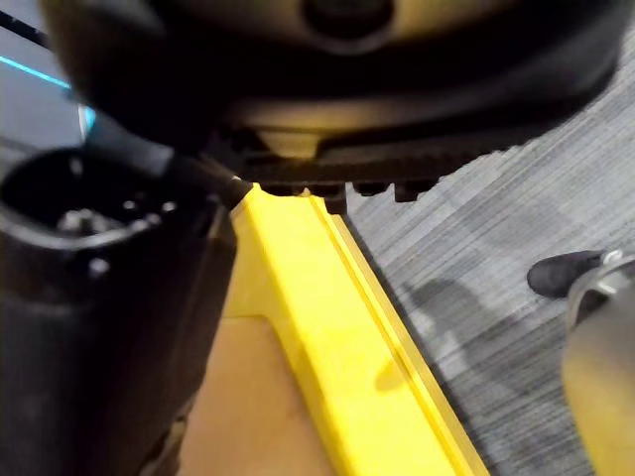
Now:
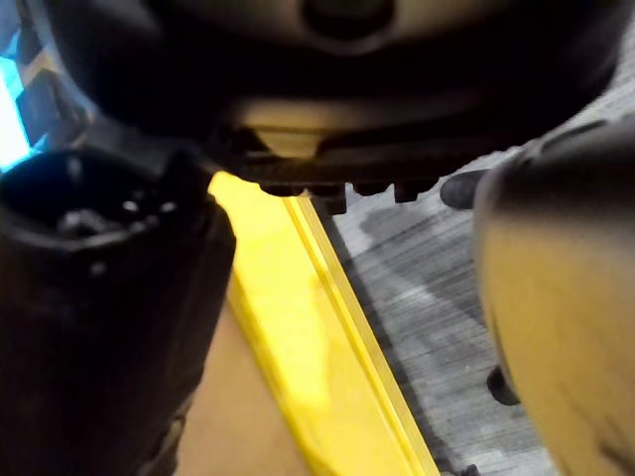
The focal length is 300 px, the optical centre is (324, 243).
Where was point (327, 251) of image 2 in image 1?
[415, 361]
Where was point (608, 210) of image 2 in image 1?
out of view
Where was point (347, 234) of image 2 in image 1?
[431, 341]
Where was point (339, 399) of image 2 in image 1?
out of view
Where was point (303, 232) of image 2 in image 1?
[386, 340]
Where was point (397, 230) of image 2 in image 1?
[489, 335]
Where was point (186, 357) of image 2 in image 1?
on the gripper
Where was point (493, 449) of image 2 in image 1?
out of view
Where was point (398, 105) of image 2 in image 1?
on the gripper
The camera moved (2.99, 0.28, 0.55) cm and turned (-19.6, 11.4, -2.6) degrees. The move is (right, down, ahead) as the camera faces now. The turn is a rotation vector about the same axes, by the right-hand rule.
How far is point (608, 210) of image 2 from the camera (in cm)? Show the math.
In image 1: out of view, so can't triangulate
Depth ≈ 10.2 cm
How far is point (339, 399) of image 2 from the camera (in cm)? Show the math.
In image 1: out of view, so can't triangulate
Depth ≈ 49.1 cm
